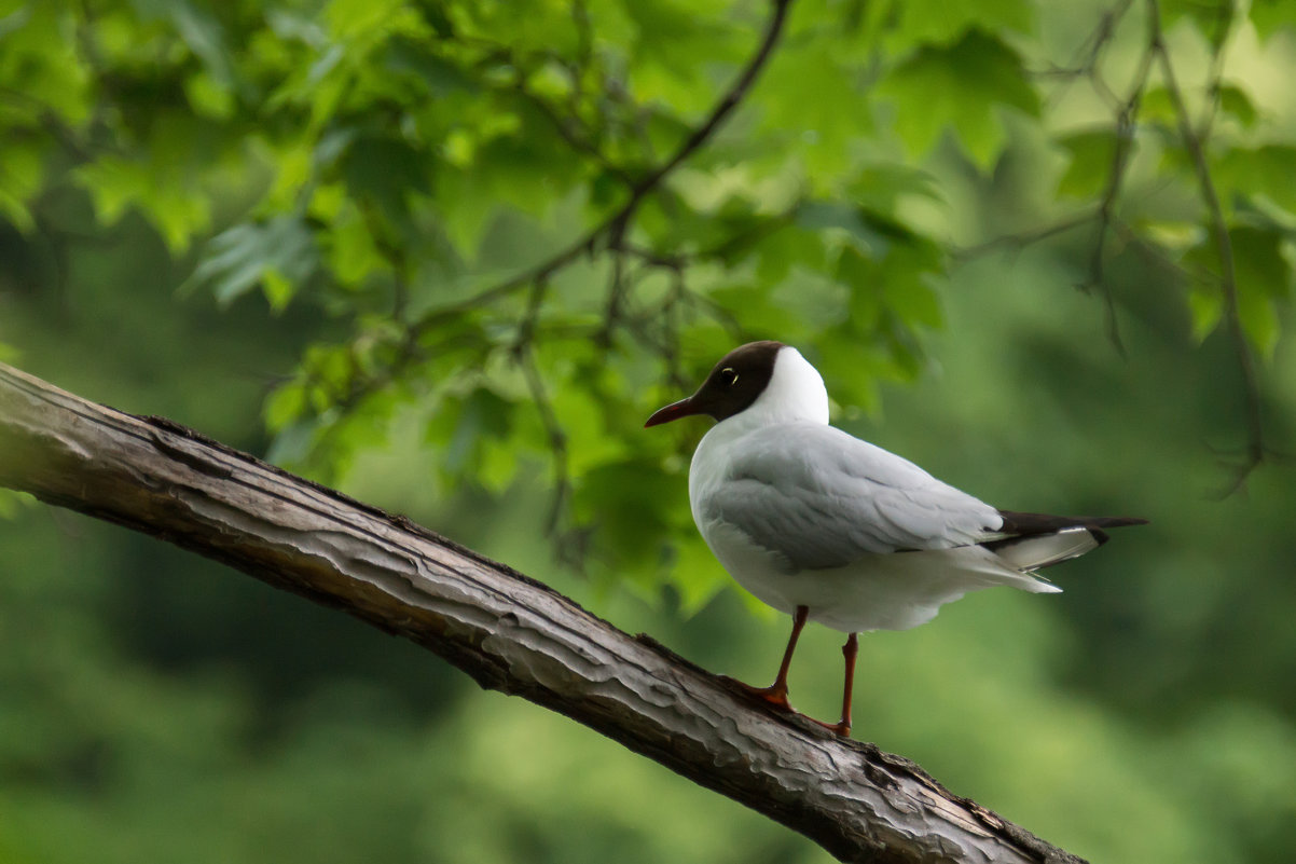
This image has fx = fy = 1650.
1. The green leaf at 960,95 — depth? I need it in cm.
The green leaf at 960,95 sits 149.1 cm from the camera.
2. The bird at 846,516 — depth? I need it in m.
Relative to the camera, the bird at 846,516 sits at a depth of 1.060 m.
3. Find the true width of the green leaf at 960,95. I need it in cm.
For the green leaf at 960,95, the width is 12.4 cm.
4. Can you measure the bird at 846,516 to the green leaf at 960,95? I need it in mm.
The bird at 846,516 and the green leaf at 960,95 are 581 mm apart.
